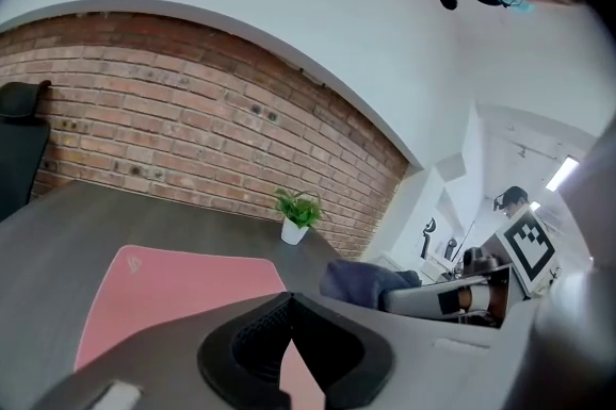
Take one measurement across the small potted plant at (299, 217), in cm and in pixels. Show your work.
Real span: about 13.0 cm
Edge pixels: (285, 217), (319, 217)
Span in pixels = 319 - 285 = 34 px
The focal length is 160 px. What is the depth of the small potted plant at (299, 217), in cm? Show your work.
Depth = focal length * real span / span in pixels = 160 * 13.0 / 34 = 61.2 cm
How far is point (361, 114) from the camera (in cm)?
73.1
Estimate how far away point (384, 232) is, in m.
1.173
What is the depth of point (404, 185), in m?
1.086
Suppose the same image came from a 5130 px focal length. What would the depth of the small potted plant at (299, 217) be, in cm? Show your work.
Depth = focal length * real span / span in pixels = 5130 * 13.0 / 34 = 1961.5 cm
